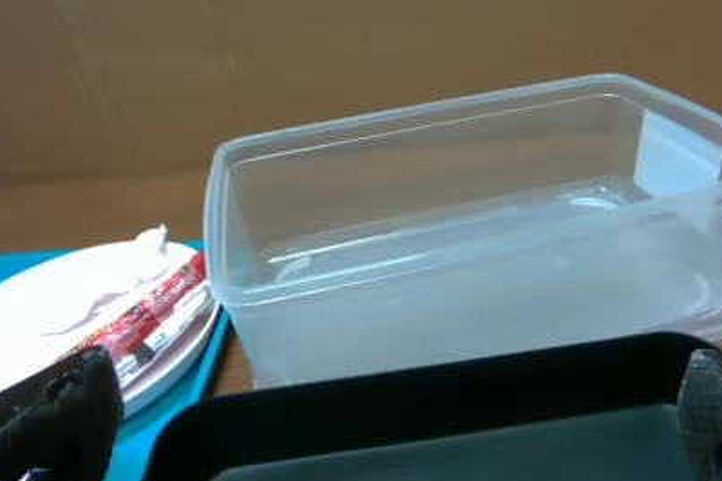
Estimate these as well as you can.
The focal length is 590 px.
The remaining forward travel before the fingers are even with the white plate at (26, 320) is 25 cm.
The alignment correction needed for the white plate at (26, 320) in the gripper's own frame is 26 cm left and 19 cm down.
